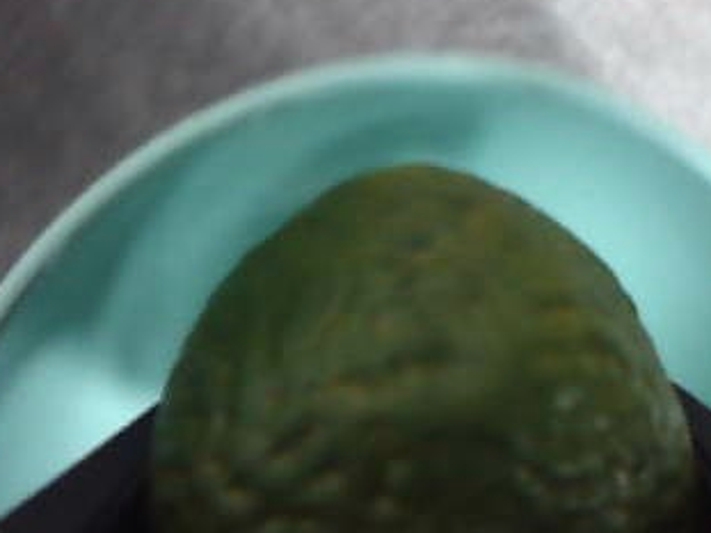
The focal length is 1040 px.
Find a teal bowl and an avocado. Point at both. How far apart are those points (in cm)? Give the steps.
Teal bowl: at (69, 351), depth ≈ 15.8 cm
Avocado: at (424, 497), depth ≈ 8.0 cm
Difference across the image ≈ 5.4 cm
Depth difference = 15.8 − 8.0 = 7.8 cm
Distance = √(difference across the image² + depth difference²) = √(5.4² + 7.8²) = 9.5 cm
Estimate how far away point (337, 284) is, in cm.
8.9
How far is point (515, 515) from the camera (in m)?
0.08
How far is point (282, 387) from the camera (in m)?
0.09
